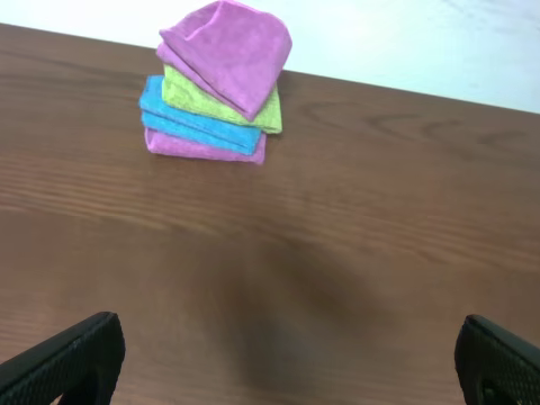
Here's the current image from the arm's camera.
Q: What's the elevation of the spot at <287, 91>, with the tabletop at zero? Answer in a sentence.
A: Relative to the tabletop, the height of the spot at <287, 91> is 0 millimeters.
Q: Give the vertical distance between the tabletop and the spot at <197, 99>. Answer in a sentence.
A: Relative to the tabletop, the height of the spot at <197, 99> is 78 millimeters.
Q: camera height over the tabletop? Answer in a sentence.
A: The lens's height over the tabletop is 368 millimeters.
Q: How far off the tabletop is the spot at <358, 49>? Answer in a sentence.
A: Measured up from the tabletop, the spot at <358, 49> is at 44 millimeters.
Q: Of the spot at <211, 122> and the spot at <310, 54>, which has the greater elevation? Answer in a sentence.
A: The one that's higher is the spot at <211, 122>.
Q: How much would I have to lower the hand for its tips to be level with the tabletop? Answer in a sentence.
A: The tool tip's height over the tabletop is 272 millimeters.
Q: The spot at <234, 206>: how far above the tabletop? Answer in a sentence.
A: Measured up from the tabletop, the spot at <234, 206> is at 0 millimeters.
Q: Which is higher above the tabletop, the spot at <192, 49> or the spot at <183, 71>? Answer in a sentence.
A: Of the spot at <192, 49> and the spot at <183, 71>, the spot at <192, 49> is higher.
